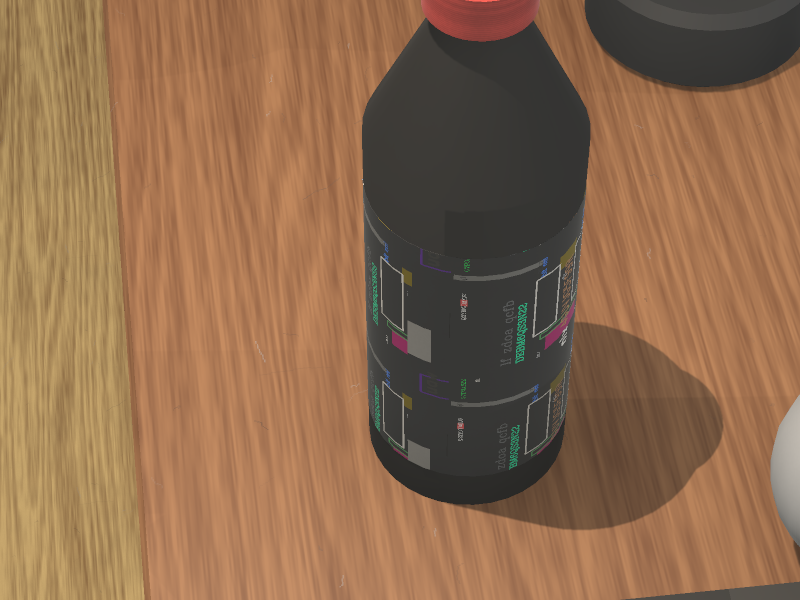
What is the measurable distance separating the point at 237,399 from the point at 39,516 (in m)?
1.100

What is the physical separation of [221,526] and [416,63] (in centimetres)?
17.5

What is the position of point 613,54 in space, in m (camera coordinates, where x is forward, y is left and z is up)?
(0.779, -0.077, 0.089)

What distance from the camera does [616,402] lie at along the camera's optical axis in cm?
68.2

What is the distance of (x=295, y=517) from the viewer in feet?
2.145

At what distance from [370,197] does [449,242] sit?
0.028 meters

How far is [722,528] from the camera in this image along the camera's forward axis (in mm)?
651

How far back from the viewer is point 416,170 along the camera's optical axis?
0.556 metres

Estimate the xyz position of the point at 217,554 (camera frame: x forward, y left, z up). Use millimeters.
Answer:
(645, 55, -77)

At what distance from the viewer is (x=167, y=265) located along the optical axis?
0.720 m

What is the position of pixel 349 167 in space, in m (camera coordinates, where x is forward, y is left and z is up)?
(0.750, 0.018, 0.046)

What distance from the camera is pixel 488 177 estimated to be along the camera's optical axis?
55.2 cm

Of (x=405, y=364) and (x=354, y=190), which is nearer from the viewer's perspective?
(x=405, y=364)

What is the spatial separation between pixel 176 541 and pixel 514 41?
0.201 meters

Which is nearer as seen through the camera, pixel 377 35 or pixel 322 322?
pixel 322 322

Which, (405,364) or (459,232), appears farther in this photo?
(405,364)

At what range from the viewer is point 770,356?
2.277 feet

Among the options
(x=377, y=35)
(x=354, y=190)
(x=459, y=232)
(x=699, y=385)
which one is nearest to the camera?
(x=459, y=232)

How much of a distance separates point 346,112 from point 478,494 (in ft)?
0.577

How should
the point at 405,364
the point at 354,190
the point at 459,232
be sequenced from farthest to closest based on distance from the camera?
1. the point at 354,190
2. the point at 405,364
3. the point at 459,232

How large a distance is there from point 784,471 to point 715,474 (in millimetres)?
54

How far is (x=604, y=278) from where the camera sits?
28.18 inches

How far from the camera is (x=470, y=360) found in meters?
0.603
